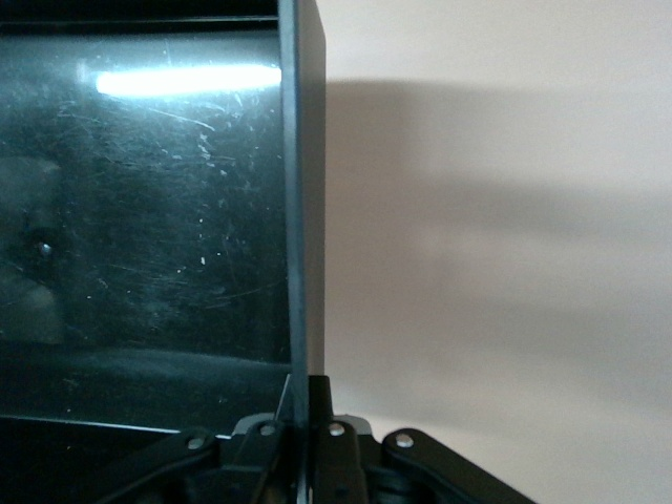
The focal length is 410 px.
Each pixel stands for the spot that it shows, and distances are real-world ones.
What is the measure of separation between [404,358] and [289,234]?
25.1 cm

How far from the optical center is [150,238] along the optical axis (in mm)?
204

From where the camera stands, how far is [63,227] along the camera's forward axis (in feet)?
0.68

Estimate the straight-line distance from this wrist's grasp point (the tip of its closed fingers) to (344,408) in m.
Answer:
0.20

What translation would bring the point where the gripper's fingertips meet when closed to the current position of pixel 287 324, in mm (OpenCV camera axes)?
(-16, -23, 48)

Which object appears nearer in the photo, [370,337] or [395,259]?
[395,259]

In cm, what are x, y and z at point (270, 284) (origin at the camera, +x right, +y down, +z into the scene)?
(-3.5, 1.5, 20.6)

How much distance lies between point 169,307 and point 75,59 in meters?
0.12

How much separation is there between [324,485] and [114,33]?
0.20 metres

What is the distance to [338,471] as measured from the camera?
9.1cm

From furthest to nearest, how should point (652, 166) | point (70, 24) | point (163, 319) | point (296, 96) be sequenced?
point (652, 166)
point (163, 319)
point (70, 24)
point (296, 96)

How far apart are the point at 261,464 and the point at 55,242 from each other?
18.2 centimetres

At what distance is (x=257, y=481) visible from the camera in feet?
0.29

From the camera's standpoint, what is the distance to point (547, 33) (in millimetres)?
242

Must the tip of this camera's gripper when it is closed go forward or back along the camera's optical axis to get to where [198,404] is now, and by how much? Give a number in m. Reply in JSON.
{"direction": "forward", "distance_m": 0.063}

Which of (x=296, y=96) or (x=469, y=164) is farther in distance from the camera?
(x=469, y=164)

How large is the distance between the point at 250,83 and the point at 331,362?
0.773 ft

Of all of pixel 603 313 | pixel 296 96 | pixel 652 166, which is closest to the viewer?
pixel 296 96

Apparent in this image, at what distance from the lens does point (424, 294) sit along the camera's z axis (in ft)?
1.01

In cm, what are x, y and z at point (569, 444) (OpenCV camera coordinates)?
(18.4, 15.2, 32.1)

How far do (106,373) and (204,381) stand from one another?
2.23 inches

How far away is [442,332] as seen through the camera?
1.030 ft

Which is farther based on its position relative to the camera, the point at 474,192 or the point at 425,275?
the point at 425,275

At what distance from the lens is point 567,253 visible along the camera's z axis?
0.28 m

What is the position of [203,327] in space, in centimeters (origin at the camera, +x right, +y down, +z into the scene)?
(-7.2, 3.9, 21.5)

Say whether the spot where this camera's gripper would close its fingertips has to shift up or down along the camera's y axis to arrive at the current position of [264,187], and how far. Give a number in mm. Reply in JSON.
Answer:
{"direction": "up", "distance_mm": 91}

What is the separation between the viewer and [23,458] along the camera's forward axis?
21.0cm
